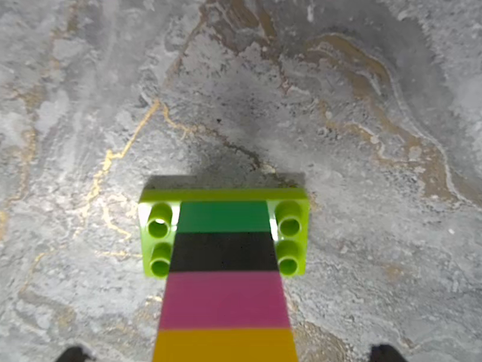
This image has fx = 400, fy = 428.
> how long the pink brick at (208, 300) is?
30mm
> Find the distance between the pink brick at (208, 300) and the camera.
99mm
